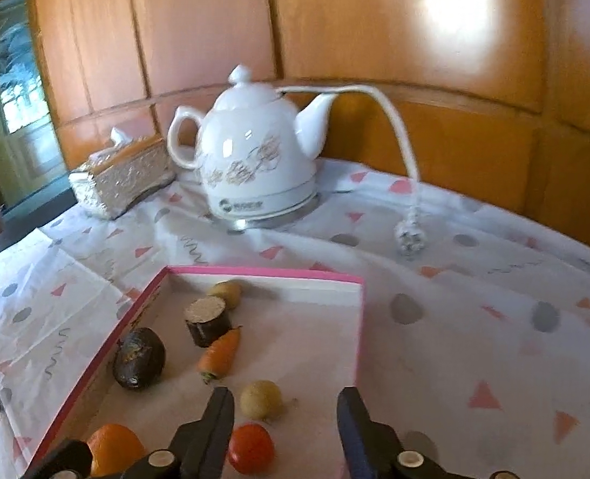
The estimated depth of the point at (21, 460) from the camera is 15 cm.
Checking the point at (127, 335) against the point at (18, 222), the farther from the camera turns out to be the point at (18, 222).
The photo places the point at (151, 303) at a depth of 27 cm.
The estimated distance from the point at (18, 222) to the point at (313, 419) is 84 cm.
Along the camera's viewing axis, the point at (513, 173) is 35 cm out.
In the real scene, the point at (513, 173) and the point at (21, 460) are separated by 58 cm, point to point.
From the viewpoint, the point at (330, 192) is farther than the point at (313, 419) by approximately 28 cm.
